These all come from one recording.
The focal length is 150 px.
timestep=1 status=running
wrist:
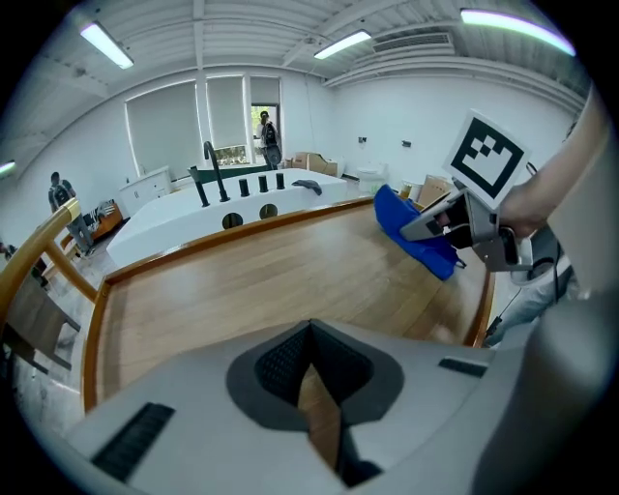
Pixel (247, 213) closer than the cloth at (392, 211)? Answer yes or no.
no

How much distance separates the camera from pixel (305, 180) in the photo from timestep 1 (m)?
0.820

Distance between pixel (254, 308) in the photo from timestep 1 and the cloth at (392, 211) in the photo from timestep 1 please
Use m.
0.229

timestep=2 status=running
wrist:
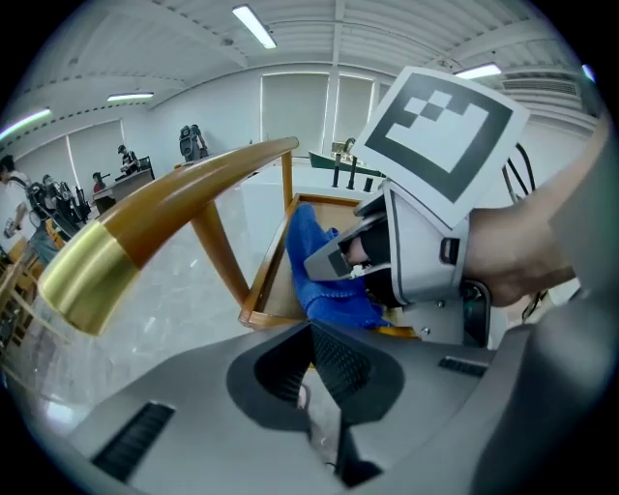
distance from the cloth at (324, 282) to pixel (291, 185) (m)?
0.227

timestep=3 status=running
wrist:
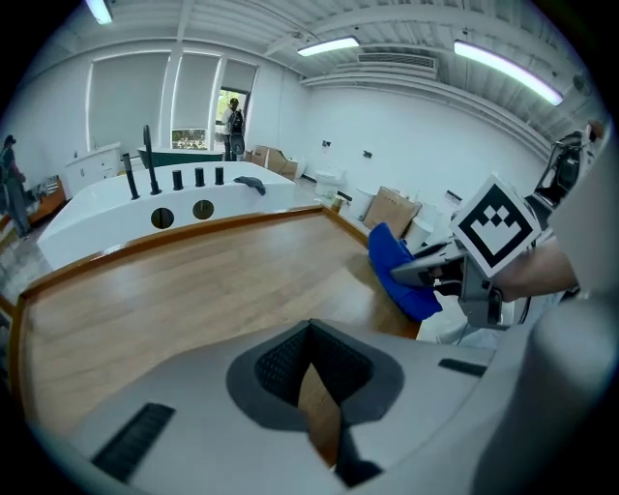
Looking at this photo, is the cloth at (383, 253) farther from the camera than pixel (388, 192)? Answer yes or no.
no

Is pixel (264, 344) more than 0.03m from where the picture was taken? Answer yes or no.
yes

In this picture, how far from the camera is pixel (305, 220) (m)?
0.291

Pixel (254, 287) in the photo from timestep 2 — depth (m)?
0.151

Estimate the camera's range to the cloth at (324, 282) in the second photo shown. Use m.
0.142

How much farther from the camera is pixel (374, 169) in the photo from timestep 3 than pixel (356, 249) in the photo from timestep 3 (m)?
2.206

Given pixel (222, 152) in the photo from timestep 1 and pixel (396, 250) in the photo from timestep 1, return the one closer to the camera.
pixel (396, 250) in the photo from timestep 1

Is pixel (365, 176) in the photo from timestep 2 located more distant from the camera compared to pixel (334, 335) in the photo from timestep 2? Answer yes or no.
yes

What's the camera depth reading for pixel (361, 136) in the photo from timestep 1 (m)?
2.715

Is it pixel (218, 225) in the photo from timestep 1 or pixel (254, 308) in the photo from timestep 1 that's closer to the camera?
pixel (254, 308) in the photo from timestep 1

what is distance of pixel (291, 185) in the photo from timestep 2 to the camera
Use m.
0.288

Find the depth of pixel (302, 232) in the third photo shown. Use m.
0.260

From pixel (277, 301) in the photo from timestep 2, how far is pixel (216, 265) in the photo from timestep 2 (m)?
0.078

